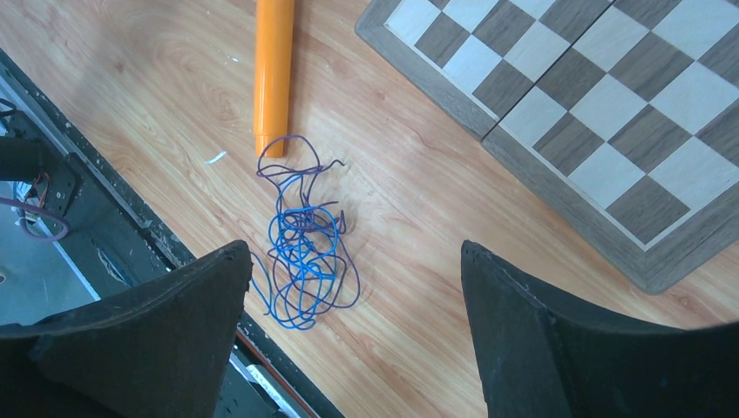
Identify whether the orange cylinder is left or right of the gripper in the image.
Left.
How far does the hand need to go straight ahead to be even with the orange cylinder?
22.7 centimetres.
